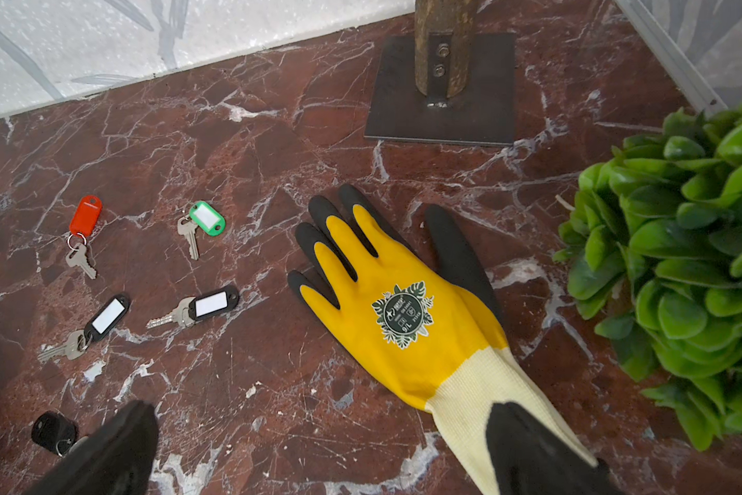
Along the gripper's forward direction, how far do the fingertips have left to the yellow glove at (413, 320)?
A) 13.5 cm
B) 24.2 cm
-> A
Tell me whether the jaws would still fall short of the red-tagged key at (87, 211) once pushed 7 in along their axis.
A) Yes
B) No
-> A
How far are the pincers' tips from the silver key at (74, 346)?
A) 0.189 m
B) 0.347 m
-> B
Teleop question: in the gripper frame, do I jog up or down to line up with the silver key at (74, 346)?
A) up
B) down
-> B
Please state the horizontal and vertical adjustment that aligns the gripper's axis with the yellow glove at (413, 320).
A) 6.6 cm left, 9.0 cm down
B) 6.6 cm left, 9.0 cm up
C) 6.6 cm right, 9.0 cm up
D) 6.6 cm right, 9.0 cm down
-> D
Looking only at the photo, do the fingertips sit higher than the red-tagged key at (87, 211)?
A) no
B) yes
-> A
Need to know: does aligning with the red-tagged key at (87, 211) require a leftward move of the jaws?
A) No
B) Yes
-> B
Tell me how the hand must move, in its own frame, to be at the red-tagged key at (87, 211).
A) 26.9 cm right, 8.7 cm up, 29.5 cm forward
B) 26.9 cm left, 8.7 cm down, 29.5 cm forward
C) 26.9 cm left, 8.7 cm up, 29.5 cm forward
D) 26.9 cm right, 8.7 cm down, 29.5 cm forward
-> B
